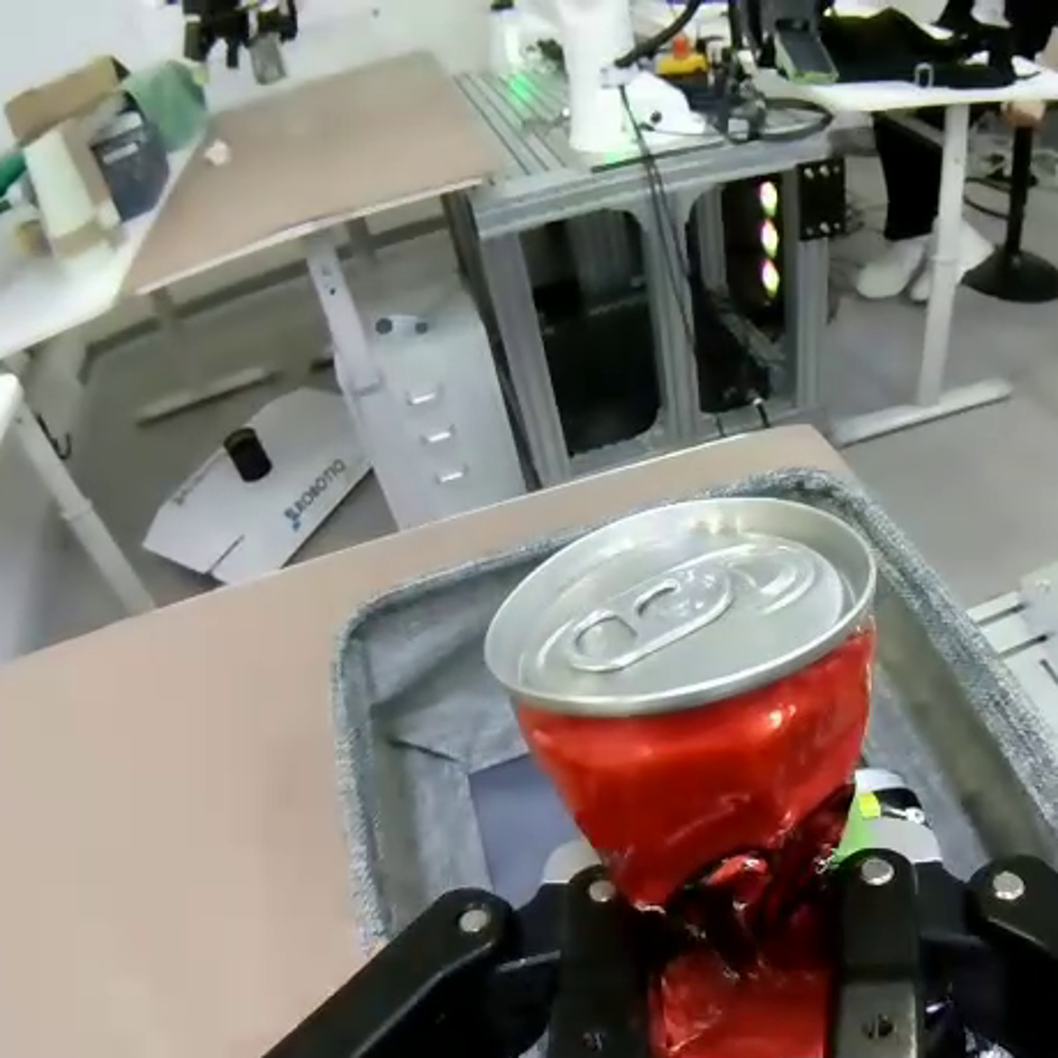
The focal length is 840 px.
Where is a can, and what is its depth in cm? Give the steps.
Pixel: (681, 662)
Edges: (543, 764), (873, 599)
Size in pixels = √((873 − 543)² + (764 − 599)²) = 369 px
Actual size ≈ 4.4 cm
Depth = focal length × actual size / size in pixels = 840 × 4.4 / 369 = 10.0 cm
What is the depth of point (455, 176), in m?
1.11
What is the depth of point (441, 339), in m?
1.39
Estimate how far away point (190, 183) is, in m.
1.31
